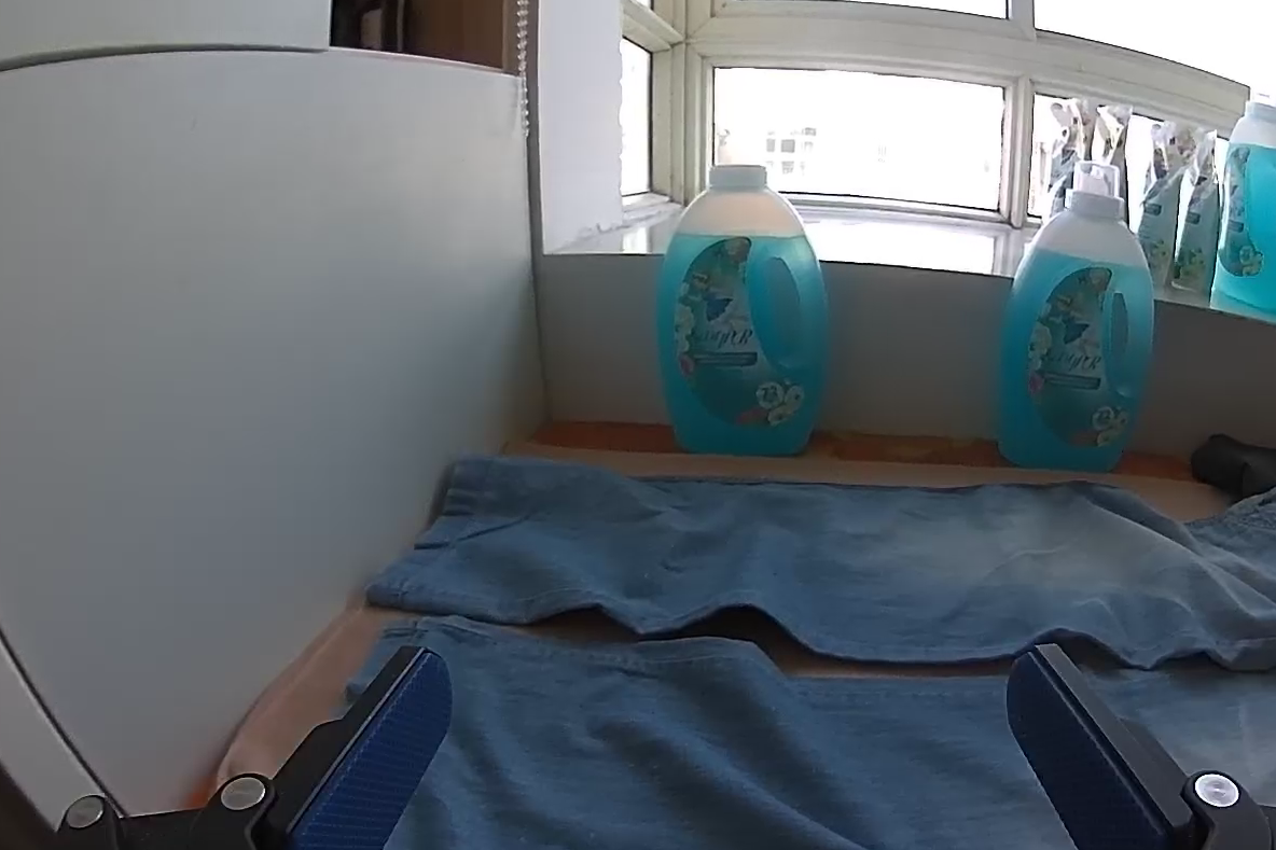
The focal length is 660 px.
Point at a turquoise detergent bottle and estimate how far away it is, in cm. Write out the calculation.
Location: (739, 278)
Edge pixels: (657, 310), (826, 310)
Apparent size = 826 - 657 = 169 px
True size ≈ 15.9 cm
Distance from the camera = focal length * true size / apparent size = 660 * 15.9 / 169 = 62.1 cm
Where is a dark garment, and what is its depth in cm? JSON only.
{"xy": [1224, 463], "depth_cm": 55.1}
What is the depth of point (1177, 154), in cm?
64.5
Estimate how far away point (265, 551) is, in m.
0.331
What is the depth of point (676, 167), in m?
1.302
